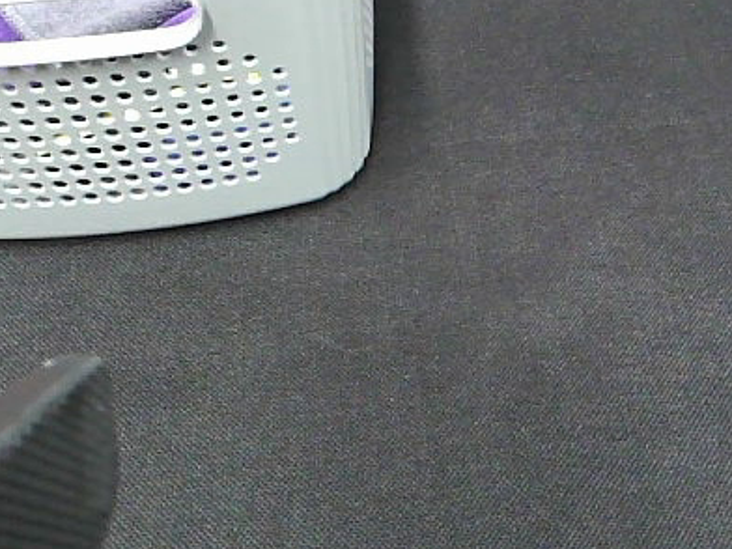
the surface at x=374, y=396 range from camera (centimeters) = 38.0
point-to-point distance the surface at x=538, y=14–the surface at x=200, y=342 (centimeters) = 26.0
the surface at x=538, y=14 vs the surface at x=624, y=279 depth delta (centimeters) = 10.0
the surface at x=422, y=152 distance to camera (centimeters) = 44.9
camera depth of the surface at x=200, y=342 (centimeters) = 40.2
